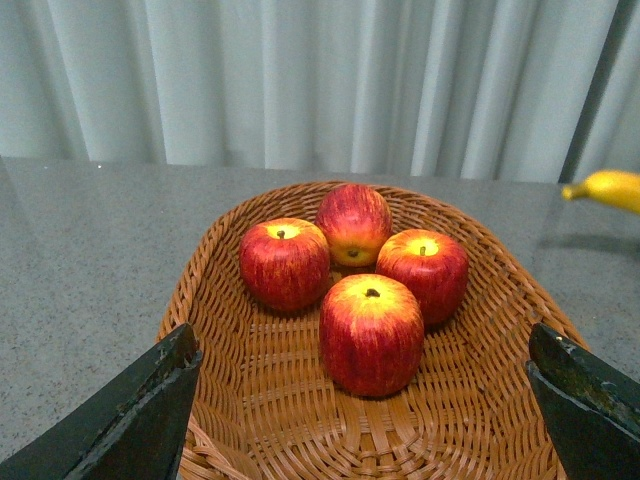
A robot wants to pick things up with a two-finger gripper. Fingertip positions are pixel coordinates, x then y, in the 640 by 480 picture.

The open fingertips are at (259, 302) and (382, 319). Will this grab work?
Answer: No

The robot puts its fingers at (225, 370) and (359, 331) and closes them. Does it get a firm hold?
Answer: No

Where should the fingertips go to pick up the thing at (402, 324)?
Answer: [[303, 327], [438, 346]]

